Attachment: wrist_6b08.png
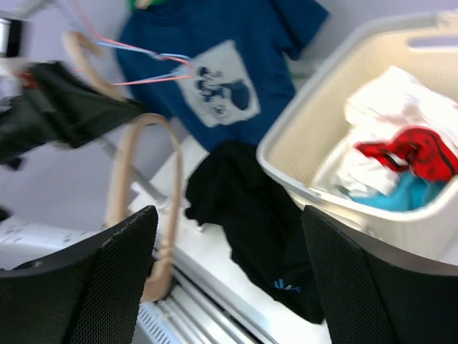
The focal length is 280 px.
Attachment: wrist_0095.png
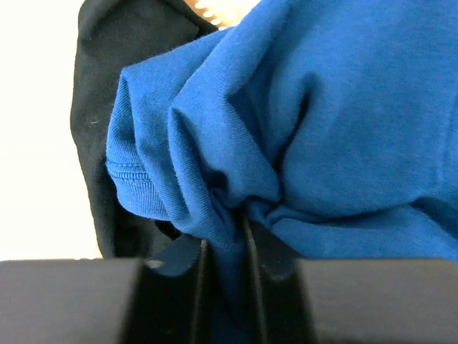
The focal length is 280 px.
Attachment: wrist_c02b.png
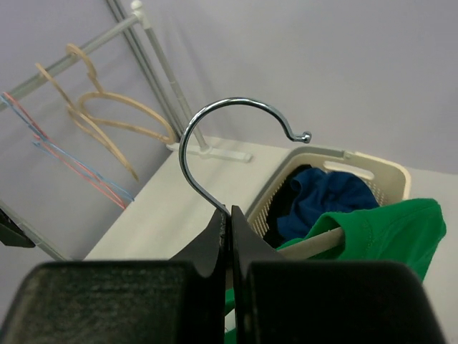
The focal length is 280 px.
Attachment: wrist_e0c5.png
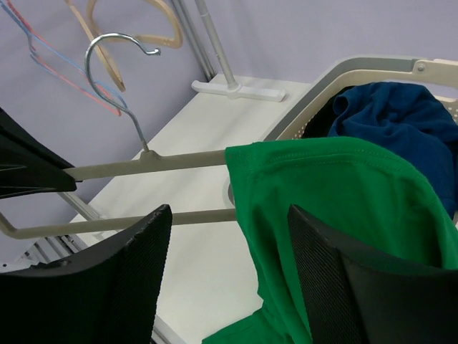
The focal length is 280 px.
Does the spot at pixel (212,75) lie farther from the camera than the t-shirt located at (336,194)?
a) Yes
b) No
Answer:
a) Yes
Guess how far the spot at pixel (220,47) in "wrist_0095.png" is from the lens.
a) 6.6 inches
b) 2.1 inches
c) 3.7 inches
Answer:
c) 3.7 inches
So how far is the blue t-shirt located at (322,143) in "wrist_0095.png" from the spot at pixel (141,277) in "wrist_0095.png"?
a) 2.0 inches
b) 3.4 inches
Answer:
b) 3.4 inches
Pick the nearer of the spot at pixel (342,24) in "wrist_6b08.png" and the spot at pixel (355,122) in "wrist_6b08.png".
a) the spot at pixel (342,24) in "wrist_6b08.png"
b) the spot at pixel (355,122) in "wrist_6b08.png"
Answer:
b) the spot at pixel (355,122) in "wrist_6b08.png"
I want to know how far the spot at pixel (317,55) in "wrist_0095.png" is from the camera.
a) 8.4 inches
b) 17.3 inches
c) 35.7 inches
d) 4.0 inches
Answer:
d) 4.0 inches
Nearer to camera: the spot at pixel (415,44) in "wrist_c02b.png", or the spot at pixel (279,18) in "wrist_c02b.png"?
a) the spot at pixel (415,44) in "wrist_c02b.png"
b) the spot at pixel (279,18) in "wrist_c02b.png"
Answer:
a) the spot at pixel (415,44) in "wrist_c02b.png"
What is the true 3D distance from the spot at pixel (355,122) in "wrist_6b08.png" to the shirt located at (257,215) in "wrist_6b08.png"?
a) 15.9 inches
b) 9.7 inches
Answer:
b) 9.7 inches
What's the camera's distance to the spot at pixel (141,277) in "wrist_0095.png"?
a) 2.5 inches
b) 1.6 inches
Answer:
b) 1.6 inches
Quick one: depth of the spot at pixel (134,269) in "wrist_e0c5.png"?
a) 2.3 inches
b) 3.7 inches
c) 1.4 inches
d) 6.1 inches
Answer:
b) 3.7 inches
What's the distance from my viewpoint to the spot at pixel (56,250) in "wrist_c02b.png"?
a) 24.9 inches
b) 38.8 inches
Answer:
a) 24.9 inches
